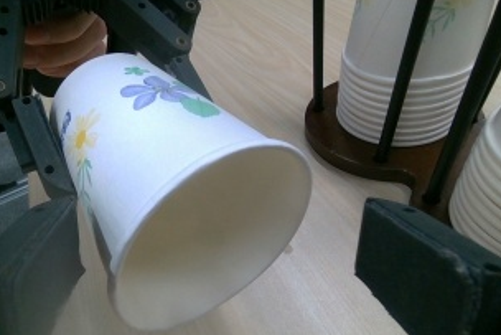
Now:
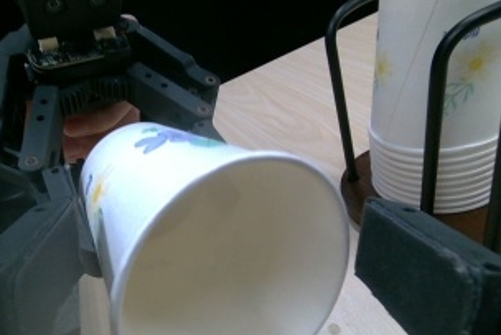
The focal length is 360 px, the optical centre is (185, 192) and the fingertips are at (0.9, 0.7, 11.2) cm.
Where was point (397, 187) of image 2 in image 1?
[361, 117]
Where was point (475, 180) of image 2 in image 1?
[436, 114]
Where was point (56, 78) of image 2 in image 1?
out of view
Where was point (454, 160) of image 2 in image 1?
[421, 92]
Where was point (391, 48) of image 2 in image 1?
out of view
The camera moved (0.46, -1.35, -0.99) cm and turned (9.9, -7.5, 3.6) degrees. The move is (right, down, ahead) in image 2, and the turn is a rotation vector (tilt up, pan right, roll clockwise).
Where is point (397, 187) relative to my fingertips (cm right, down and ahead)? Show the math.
Same point in image 1: (361, 117)
Lens distortion: small
With the camera's turn undone = (361, 117) rotated by (-9.9, 7.5, -3.6) degrees = (415, 164)
Shift in y = 164 - 187 = -23 px
Pixels from centre = 164 - 192 = -28 px
Depth = (focal length * move down - pixels from centre * move ahead) / shift = (360 * (-1.35) - (-28) * (-0.99)) / (-23) = (-486 - 27.72) / (-23) = -513.72 / (-23) = 22.3 cm
Right of the camera ≈ 13.3 cm
Down from the camera ≈ -0.3 cm
From the fingertips = (right, down, depth) - fingertips = (13.3, -0.3, 22.3) - (0.9, 0.7, 11.2) = (12.4, -1.0, 11.1) cm
If I closed now, would that point be between the fingertips? no
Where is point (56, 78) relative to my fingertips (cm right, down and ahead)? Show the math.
Same point in image 1: out of view, so can't triangulate
Depth by eye ≈ 16.8 cm
Right of the camera = (x - centre x) * depth / focal length = (56 - 185) * 16.8 / 360 = -6.0 cm
Down from the camera = (y - centre y) * depth / focal length = (78 - 192) * 16.8 / 360 = -5.3 cm
From the fingertips = (right, down, depth) - fingertips = (-6.0, -5.3, 16.8) - (0.9, 0.7, 11.2) = (-6.9, -6.0, 5.6) cm
If I closed now, would that point be between the fingertips? no
